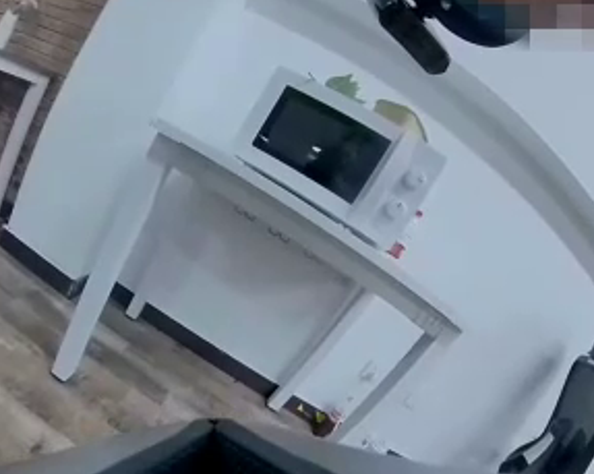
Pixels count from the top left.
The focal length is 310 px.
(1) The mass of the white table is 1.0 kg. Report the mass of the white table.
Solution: 1.0 kg
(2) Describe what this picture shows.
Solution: A tilted view shows a white microwave on a white table against a pale wall, with some green items on or behind the microwave and a wood-look floor below.
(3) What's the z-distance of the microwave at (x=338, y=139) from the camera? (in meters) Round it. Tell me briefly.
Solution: From the lens, the microwave at (x=338, y=139) is about 0.70m away.
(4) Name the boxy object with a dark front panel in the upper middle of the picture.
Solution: A white microwave.
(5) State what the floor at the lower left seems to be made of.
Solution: The floor seems to be made of wood or wood-look planks.
